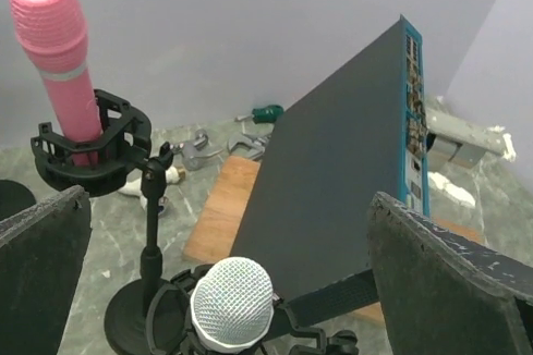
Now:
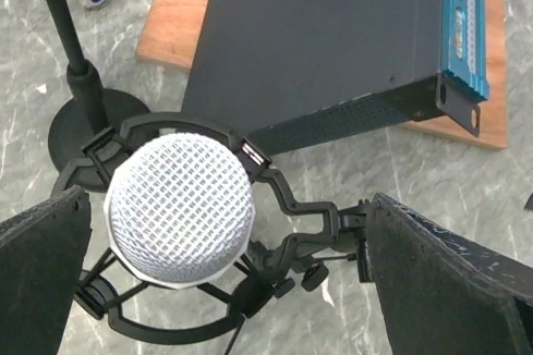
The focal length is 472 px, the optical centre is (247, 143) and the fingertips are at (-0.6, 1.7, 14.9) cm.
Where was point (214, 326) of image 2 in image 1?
out of view
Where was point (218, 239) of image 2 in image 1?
[255, 307]
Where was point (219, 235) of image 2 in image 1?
[255, 306]
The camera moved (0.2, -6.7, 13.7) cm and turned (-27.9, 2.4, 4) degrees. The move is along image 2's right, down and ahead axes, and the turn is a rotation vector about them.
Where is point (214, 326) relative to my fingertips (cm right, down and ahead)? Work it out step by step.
Same point in image 1: out of view, so can't triangulate
Depth ≈ 18.5 cm
Right of the camera = (x - centre x) · depth / focal length = (214 - 247) · 18.5 / 472 = -1.3 cm
Down from the camera = (y - centre y) · depth / focal length = (326 - 143) · 18.5 / 472 = 7.2 cm
From the fingertips = (right, down, depth) - fingertips = (-1.3, 7.2, 18.5) - (-0.6, 1.7, 14.9) = (-0.7, 5.5, 3.6) cm
Between the fingers? no
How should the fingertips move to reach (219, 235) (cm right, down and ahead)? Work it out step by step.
Same point in image 1: (255, 306)
Lens distortion: small
With the camera's turn undone = (255, 306) rotated by (27.9, -2.4, -4) degrees = (238, 69)
Shift in y = 69 - 235 = -166 px
Pixels from centre = 69 - 143 = -74 px
Depth = (focal length · move down - pixels from centre · move ahead) / shift = (472 · (-6.7) - (-74) · 13.7) / (-166) = (-3162.4 - (-1013.8)) / (-166) = -2148.6 / (-166) = 12.9 cm
Right of the camera = (x - centre x) · depth / focal length = (219 - 247) · 12.9 / 472 = -0.8 cm
Down from the camera = (y - centre y) · depth / focal length = (235 - 143) · 12.9 / 472 = 2.5 cm
From the fingertips = (right, down, depth) - fingertips = (-0.8, 2.5, 12.9) - (-0.6, 1.7, 14.9) = (-0.2, 0.8, -2.0) cm
Between the fingers? yes
